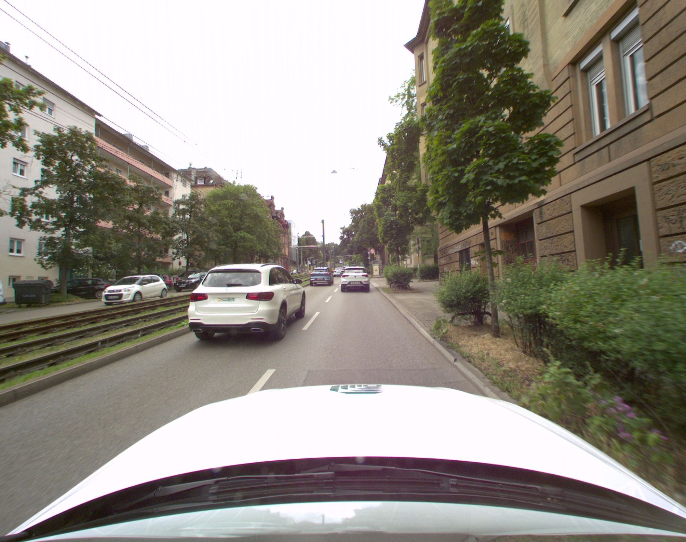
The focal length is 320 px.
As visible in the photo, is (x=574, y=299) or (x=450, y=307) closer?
(x=574, y=299)

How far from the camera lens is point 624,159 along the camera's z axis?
5.66 meters

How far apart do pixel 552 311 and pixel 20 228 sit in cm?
2810

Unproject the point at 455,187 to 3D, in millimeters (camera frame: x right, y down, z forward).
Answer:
(1890, -1380, 5197)

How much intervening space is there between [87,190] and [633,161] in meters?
24.8

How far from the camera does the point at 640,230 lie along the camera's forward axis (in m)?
5.36

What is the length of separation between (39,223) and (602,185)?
2838 centimetres

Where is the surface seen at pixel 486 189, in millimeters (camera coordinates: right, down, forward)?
(2069, -1159, 4459)

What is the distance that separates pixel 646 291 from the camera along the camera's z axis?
2306 millimetres

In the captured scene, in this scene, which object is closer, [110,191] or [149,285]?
[149,285]

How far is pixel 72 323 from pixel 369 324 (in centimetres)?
847

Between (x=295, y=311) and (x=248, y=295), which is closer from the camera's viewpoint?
(x=248, y=295)

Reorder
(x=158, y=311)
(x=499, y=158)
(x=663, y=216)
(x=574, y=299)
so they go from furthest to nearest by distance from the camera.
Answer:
1. (x=158, y=311)
2. (x=663, y=216)
3. (x=499, y=158)
4. (x=574, y=299)

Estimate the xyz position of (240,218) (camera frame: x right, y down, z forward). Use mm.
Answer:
(-14832, -7525, 46263)

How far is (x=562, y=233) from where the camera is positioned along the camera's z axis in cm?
754

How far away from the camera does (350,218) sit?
46.2m

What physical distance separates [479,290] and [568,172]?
442 cm

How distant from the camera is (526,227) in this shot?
1030 centimetres

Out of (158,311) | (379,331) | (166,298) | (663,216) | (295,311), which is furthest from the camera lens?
(166,298)

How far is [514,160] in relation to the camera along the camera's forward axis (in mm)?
3802

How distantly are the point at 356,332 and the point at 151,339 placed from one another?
4216 mm

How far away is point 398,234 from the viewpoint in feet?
55.1

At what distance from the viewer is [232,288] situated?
220 inches
